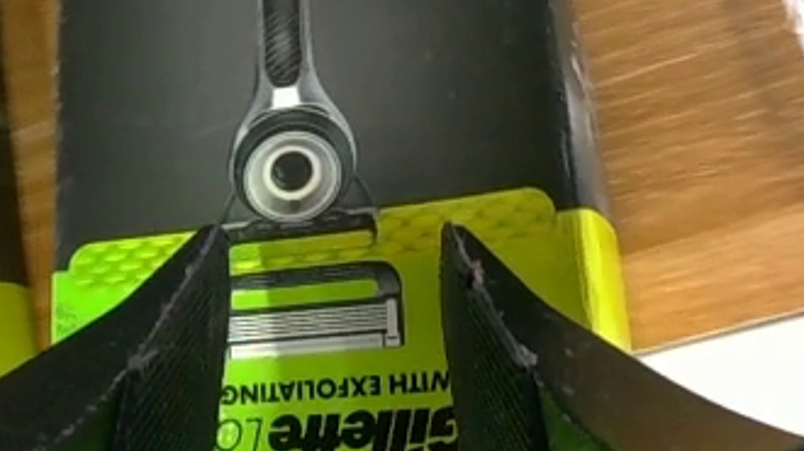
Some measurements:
| tool tip to the wooden board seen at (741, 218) along axis | 0.024 metres |
| TCP lateral offset to the wooden board | right: 0.079 metres |
